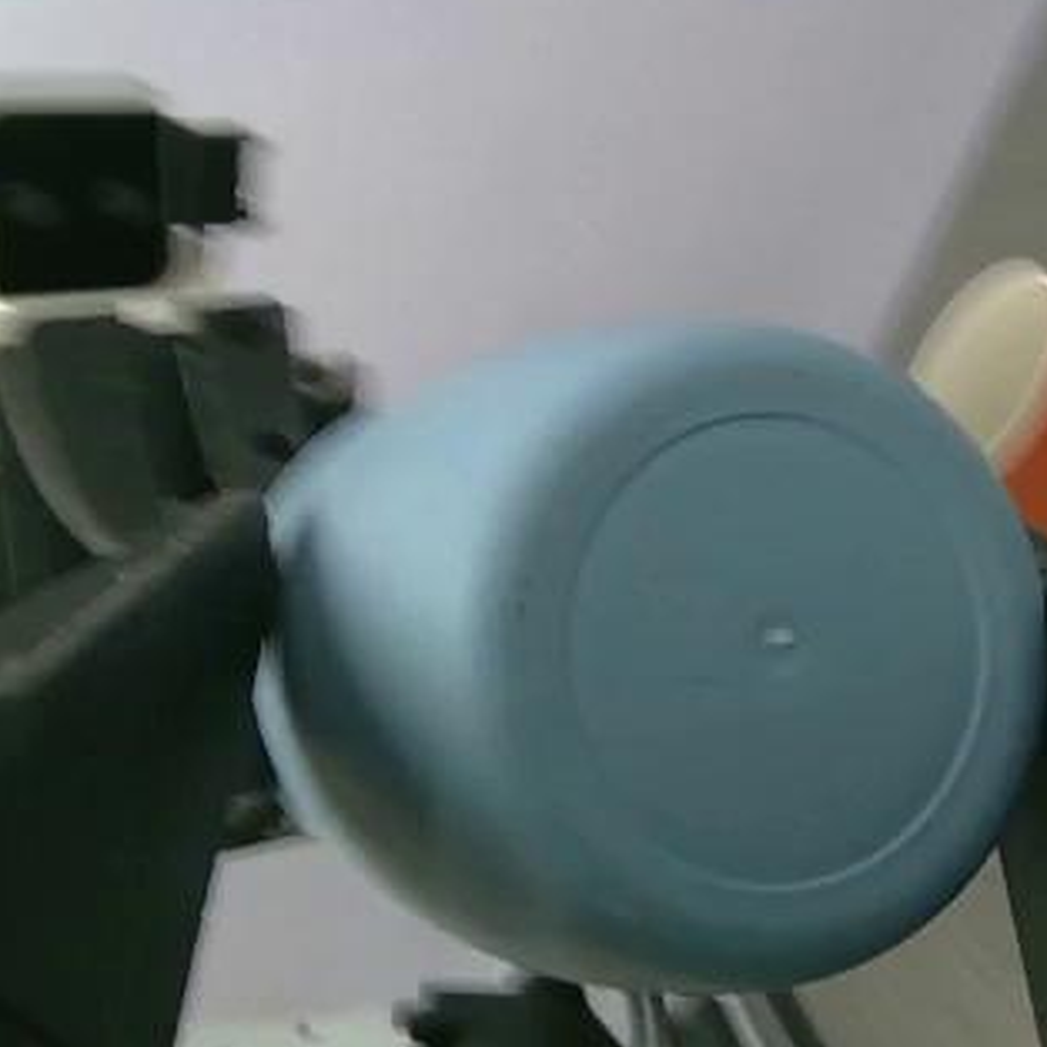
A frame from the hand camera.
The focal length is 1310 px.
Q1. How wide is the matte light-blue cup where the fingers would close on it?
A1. 6.8 centimetres

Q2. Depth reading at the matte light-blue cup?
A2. 9.6 centimetres

